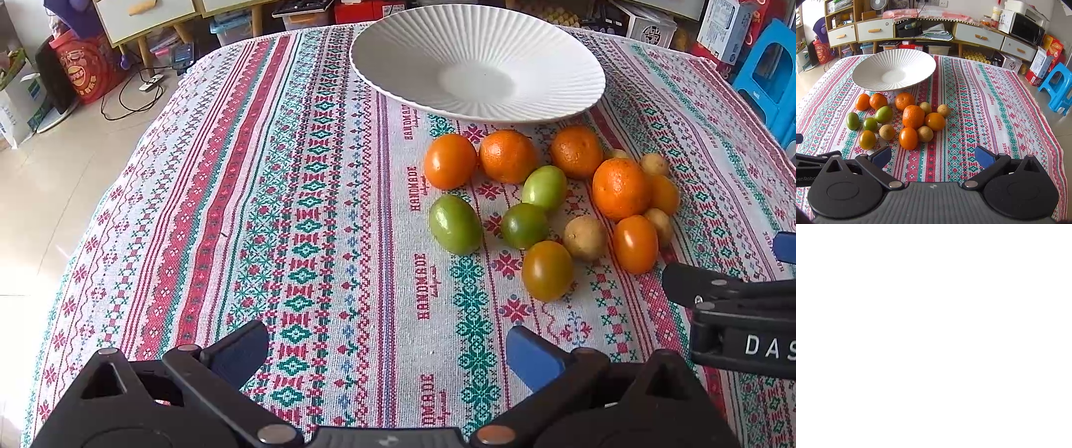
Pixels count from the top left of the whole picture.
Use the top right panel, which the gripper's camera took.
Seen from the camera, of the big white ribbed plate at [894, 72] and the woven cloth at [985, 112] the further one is the big white ribbed plate.
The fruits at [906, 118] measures 35 millimetres across.
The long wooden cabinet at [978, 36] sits 928 millimetres from the camera.
